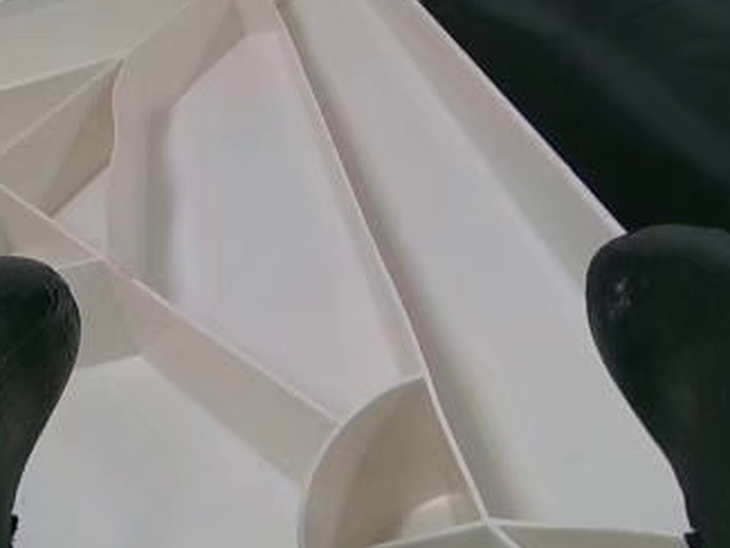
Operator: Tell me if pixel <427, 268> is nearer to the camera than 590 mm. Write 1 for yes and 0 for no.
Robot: 1
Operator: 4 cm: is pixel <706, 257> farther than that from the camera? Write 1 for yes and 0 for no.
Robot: 1
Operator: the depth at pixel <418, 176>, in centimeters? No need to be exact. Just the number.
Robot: 29
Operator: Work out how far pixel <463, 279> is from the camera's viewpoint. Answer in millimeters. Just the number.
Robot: 238
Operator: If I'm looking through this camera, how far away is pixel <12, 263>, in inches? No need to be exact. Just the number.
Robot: 4
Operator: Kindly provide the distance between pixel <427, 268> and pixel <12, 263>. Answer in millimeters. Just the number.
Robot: 159
